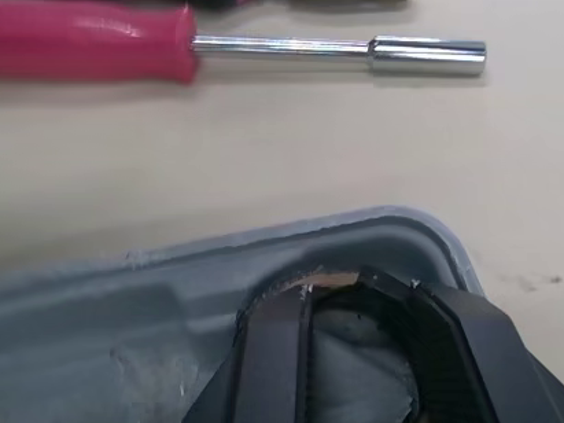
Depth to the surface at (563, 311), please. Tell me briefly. Looks like 11.7 cm.
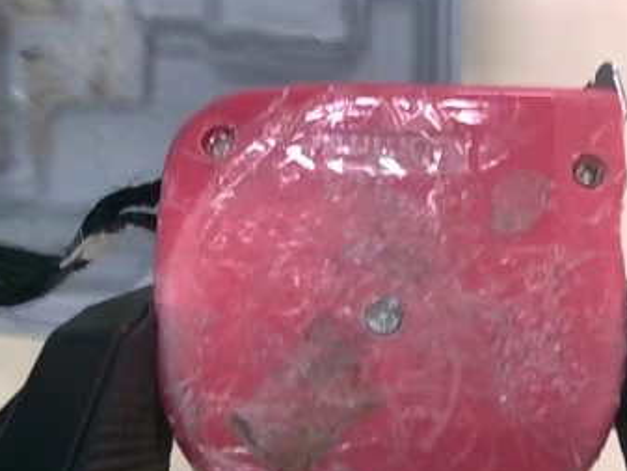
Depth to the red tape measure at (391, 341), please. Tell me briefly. Looks like 8.4 cm.
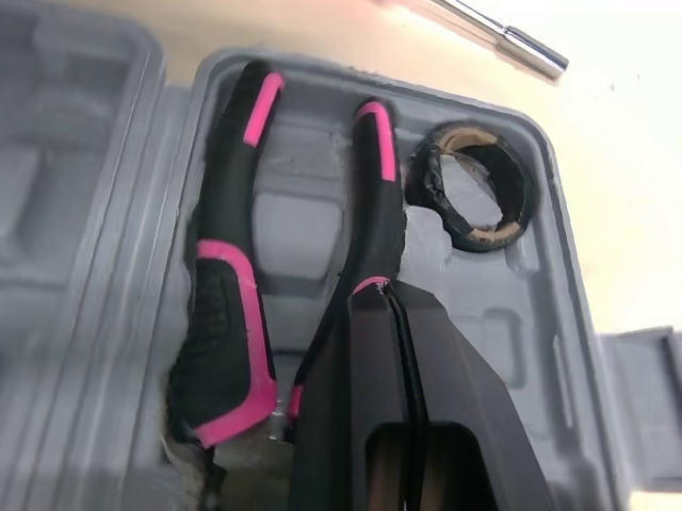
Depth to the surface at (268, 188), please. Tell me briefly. Looks like 12.7 cm.
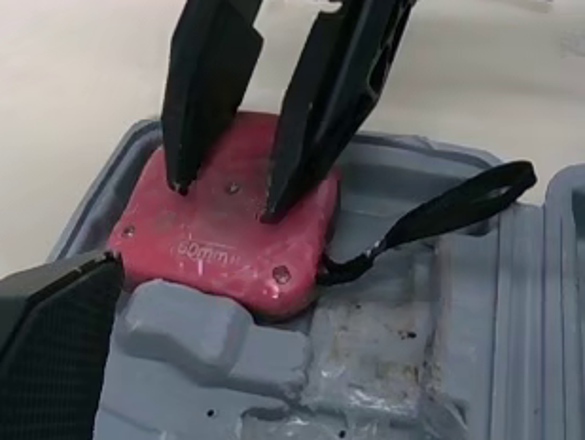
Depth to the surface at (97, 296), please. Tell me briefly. Looks like 9.3 cm.
